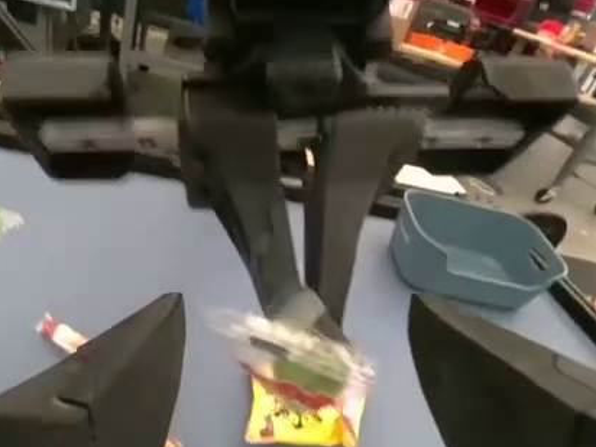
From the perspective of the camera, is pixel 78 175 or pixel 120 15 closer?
pixel 78 175

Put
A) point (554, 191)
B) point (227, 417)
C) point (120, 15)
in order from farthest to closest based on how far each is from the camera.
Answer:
point (554, 191) > point (120, 15) > point (227, 417)

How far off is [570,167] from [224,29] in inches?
152.43

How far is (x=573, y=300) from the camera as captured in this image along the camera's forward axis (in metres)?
0.516

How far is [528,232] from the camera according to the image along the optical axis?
1.698 feet

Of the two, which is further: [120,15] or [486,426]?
[120,15]

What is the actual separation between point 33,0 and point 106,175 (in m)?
2.409

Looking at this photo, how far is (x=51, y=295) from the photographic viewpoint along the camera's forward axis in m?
0.305

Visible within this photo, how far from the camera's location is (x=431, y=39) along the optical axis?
116.54 inches

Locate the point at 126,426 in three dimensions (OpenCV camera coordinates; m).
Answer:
(-0.025, 0.030, 0.066)

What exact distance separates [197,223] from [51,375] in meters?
0.373

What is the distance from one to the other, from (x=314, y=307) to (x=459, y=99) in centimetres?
8.7

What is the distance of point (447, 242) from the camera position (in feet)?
1.745

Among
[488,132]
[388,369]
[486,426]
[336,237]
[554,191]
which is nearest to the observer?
[486,426]

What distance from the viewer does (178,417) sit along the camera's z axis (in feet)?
0.866

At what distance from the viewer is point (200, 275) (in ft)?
1.221

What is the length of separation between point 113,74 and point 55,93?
0.017m

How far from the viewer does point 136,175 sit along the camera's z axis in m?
0.468

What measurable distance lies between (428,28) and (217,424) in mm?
3357

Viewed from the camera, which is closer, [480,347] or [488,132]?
[480,347]

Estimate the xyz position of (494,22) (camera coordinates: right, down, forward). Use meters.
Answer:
(1.513, -1.566, 3.826)

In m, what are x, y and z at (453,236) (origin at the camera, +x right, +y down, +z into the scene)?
(0.168, 0.015, 0.530)

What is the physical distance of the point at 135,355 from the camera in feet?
0.231
